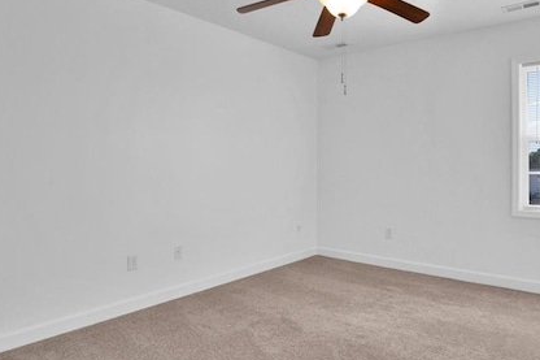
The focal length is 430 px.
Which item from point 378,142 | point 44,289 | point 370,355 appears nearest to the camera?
point 370,355

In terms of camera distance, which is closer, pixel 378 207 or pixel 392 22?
pixel 392 22

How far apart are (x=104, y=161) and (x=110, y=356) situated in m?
1.47

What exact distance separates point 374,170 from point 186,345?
3020mm

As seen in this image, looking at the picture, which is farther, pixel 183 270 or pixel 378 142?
pixel 378 142

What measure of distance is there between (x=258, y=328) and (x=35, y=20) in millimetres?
2712

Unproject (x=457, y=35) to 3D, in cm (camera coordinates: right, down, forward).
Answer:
(198, -152, 432)

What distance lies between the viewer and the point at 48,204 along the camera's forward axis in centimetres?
328

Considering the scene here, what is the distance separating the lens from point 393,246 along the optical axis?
494cm

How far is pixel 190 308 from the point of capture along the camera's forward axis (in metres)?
3.77

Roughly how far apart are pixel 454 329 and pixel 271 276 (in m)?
2.11

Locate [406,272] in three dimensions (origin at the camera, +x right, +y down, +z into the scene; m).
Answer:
(1.55, 1.04, 4.76)

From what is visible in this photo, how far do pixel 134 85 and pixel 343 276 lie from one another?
111 inches

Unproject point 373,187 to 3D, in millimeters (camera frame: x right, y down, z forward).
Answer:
(1258, 93, 5130)

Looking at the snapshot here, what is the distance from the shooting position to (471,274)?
4300mm

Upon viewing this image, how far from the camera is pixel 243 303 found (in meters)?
3.85

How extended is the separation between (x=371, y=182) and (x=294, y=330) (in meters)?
2.45

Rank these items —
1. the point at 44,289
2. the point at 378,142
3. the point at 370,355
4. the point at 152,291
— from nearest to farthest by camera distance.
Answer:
the point at 370,355 < the point at 44,289 < the point at 152,291 < the point at 378,142

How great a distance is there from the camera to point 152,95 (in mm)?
3883

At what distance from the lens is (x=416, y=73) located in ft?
15.3

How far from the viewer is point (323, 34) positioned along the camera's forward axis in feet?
10.1

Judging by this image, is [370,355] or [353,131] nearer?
[370,355]

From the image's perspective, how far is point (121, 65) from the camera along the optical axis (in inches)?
144
